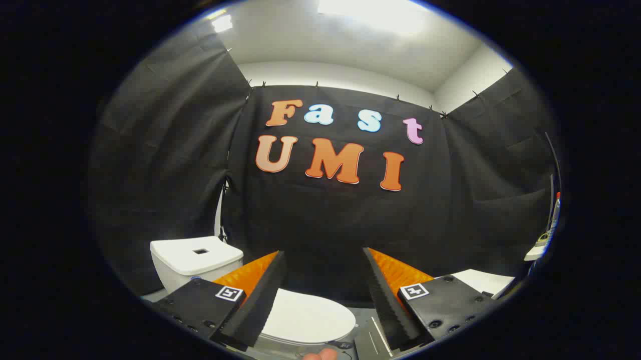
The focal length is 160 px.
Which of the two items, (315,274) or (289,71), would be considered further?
(289,71)

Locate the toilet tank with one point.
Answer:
[195,262]

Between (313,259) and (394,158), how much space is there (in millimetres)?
1039

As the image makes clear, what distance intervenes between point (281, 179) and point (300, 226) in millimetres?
405

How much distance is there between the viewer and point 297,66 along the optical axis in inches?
60.92

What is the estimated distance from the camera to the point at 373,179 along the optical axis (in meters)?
1.114

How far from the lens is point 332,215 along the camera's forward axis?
3.619ft

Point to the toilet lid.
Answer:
[308,317]

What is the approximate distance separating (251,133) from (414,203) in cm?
142.0

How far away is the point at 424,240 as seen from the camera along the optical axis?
103.1 cm

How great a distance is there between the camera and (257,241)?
1.092 m

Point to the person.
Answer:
(321,354)

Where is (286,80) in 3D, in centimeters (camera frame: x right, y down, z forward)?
(-46.2, -143.0, 150.4)

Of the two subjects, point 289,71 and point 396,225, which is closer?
point 396,225

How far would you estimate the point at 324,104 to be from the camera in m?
1.213

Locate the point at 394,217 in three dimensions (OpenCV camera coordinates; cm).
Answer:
(48.8, 25.3, 107.5)

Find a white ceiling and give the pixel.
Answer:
(350, 45)

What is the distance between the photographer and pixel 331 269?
1069mm

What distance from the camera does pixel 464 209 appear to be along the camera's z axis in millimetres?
959

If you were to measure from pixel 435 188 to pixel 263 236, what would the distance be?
138.5 centimetres
